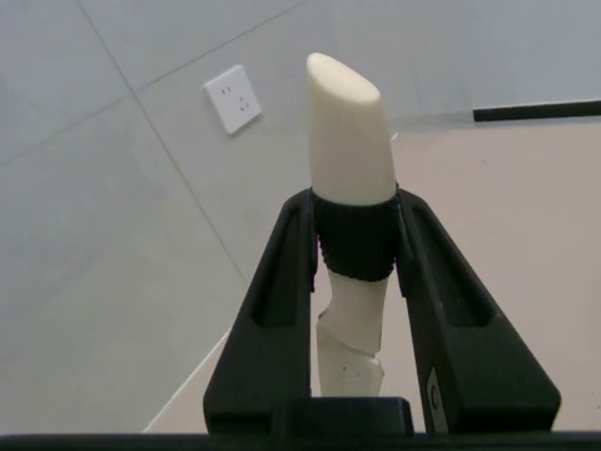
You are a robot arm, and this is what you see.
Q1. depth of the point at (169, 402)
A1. 62.6 cm.

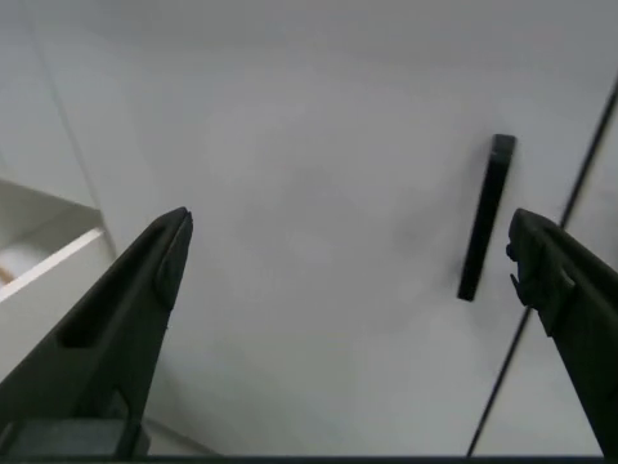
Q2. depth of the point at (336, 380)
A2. 41.0 cm.

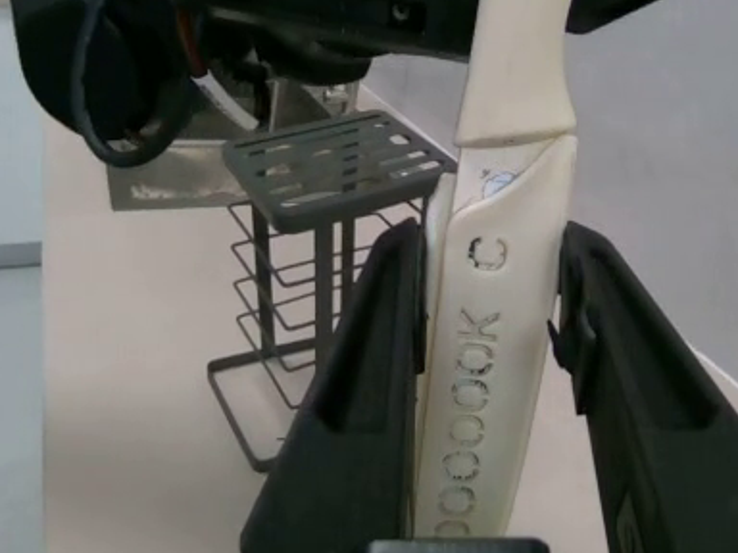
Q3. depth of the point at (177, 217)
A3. 70.4 cm.

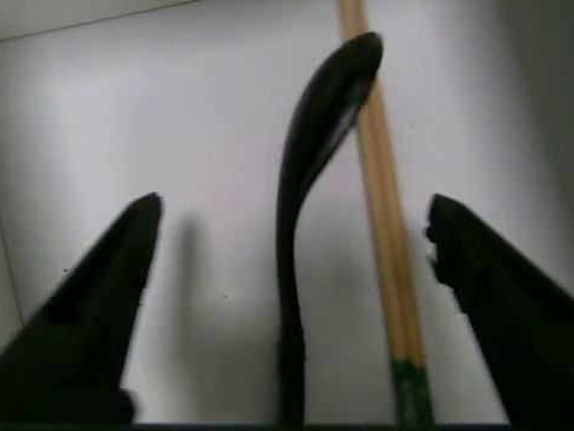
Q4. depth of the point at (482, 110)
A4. 15.1 cm.

